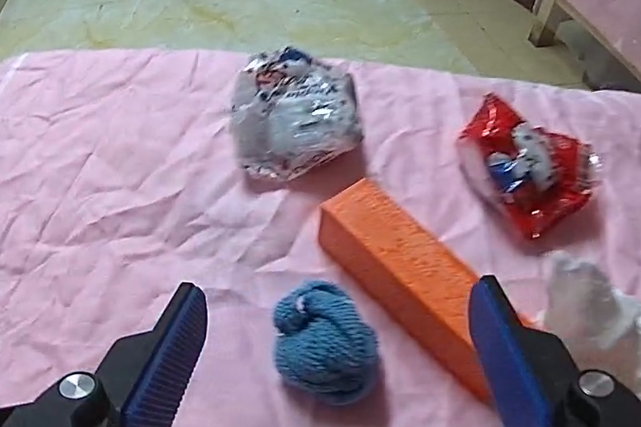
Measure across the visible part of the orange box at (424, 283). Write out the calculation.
Physical size ≈ 3.3 cm
Edge pixels: (391, 319), (453, 253)
Apparent size = √((453 - 391)² + (319 - 253)²) = 91 px
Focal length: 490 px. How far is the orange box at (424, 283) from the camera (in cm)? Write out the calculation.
Depth = focal length · physical size / apparent size = 490 · 3.3 / 91 = 17.8 cm
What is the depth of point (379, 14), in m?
1.83
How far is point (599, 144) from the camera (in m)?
0.26
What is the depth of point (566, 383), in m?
0.07
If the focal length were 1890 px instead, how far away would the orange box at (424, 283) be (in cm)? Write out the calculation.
Depth = focal length · physical size / apparent size = 1890 · 3.3 / 91 = 68.5 cm
